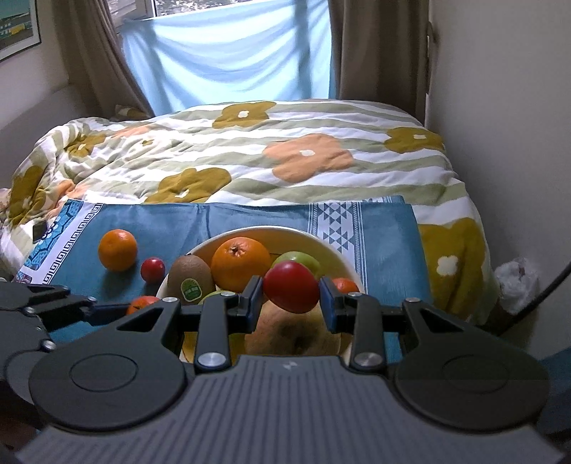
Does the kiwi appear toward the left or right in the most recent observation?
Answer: Left.
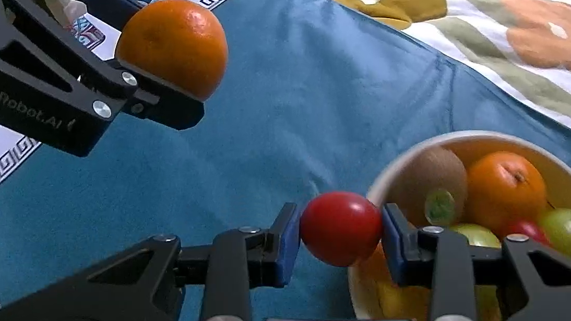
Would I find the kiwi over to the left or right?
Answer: Right.
